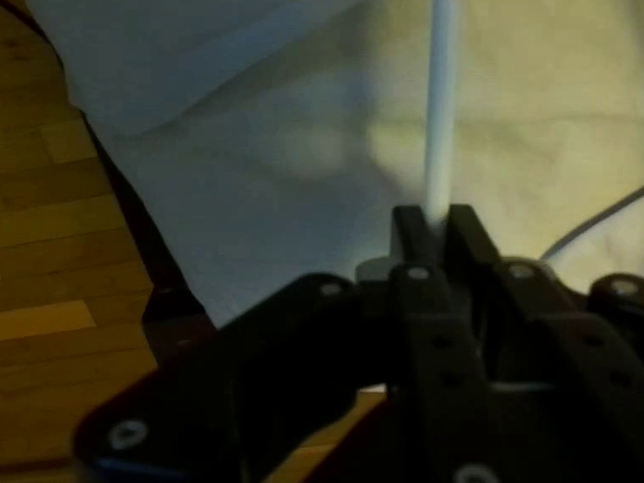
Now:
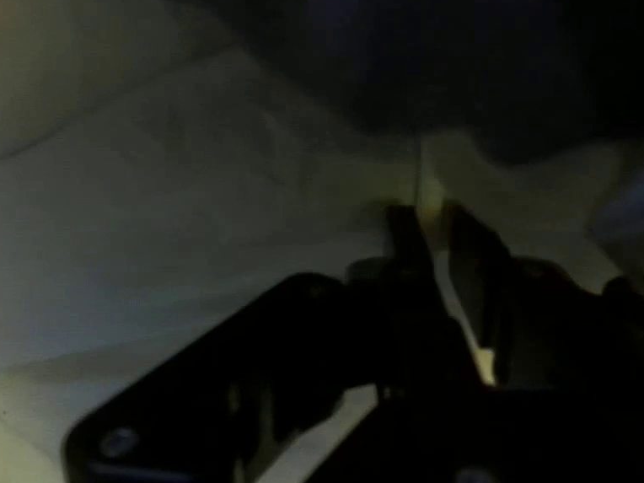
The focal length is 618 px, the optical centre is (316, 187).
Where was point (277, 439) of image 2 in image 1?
on the gripper
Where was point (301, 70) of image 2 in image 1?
out of view
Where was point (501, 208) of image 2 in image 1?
out of view
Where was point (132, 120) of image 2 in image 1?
out of view
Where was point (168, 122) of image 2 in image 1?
out of view
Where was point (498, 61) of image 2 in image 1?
out of view
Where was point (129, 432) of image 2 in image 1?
on the gripper
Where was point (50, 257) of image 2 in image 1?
out of view
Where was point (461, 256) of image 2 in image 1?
on the gripper
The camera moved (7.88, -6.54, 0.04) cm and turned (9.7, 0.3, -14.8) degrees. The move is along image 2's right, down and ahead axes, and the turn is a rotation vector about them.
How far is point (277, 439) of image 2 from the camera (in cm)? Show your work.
In image 1: it moves with the camera, so can't triangulate
Estimated depth ≈ 11.1 cm
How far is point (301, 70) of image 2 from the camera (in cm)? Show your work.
In image 1: out of view, so can't triangulate
Estimated depth ≈ 17.0 cm
